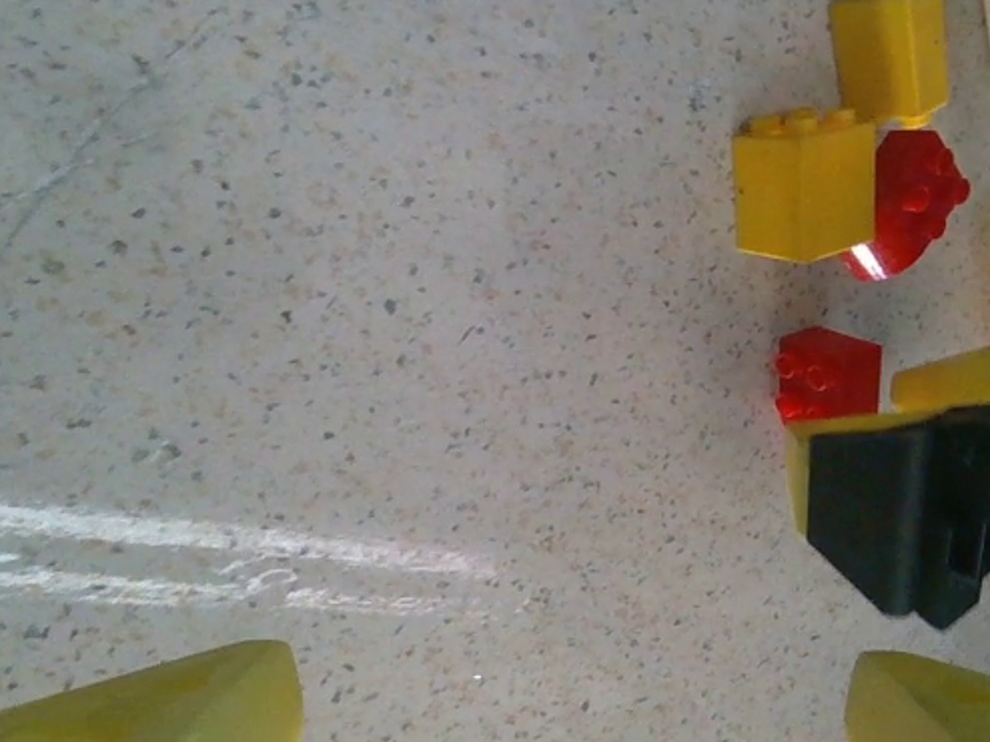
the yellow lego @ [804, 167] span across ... 4.2 centimeters
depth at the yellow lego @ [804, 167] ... 23.4 centimeters
